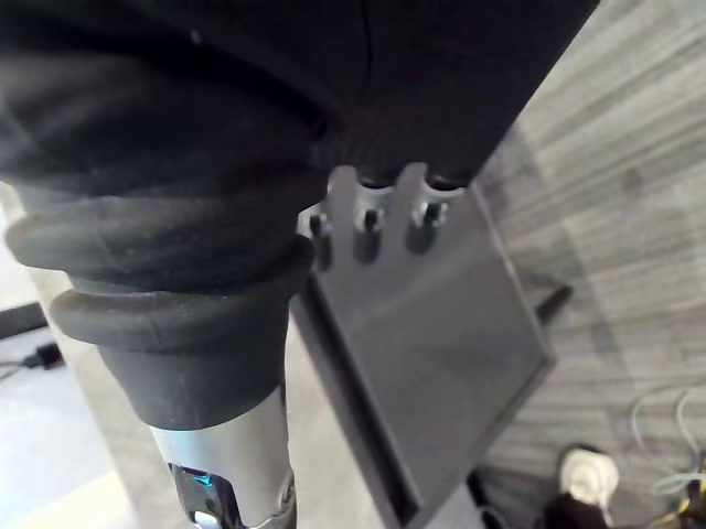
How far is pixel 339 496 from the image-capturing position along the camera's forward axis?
0.274 metres

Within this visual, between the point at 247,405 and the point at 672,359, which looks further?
the point at 672,359

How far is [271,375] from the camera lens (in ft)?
0.235

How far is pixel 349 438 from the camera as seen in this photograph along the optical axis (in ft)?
0.955

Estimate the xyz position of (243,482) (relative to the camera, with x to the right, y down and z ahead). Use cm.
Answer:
(-2.2, 4.4, 7.2)

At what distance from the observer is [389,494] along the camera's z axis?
300mm

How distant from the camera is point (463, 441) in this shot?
36.6 cm

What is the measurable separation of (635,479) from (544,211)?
0.581 metres

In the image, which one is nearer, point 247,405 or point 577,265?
point 247,405

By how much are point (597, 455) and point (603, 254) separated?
43.8 cm

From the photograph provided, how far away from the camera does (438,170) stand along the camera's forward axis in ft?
0.346

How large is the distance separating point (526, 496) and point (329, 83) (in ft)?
3.771

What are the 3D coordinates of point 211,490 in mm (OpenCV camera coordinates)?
(-29, 46, 72)

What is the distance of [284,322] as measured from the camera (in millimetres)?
70

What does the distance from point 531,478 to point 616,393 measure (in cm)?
37.3

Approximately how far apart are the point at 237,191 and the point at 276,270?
17mm

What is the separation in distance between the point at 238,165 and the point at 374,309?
0.980 ft

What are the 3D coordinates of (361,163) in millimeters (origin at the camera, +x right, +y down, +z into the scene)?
(4, -32, 92)

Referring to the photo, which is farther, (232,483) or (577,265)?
(577,265)

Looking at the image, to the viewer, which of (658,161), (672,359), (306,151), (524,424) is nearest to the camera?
(306,151)

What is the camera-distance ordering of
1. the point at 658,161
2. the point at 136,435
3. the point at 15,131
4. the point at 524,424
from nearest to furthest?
the point at 15,131 → the point at 136,435 → the point at 658,161 → the point at 524,424

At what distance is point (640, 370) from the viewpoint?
595 mm

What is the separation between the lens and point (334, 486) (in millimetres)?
274
